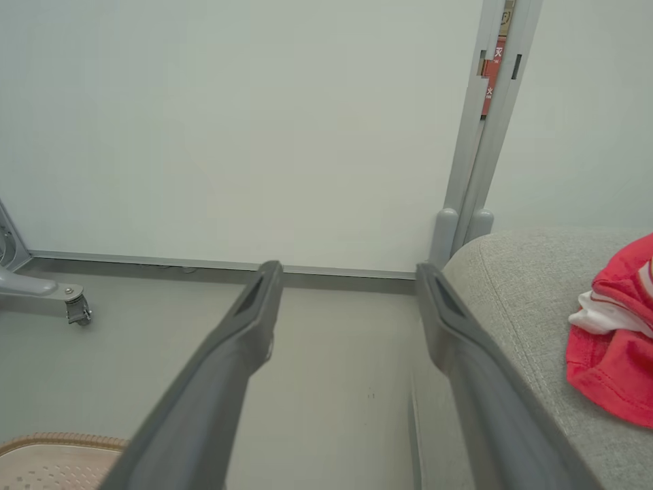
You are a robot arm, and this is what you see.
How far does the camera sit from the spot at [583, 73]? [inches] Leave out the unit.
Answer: 19.2
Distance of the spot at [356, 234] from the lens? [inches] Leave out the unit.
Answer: 26.8
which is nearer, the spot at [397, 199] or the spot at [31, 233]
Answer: spot at [397, 199]
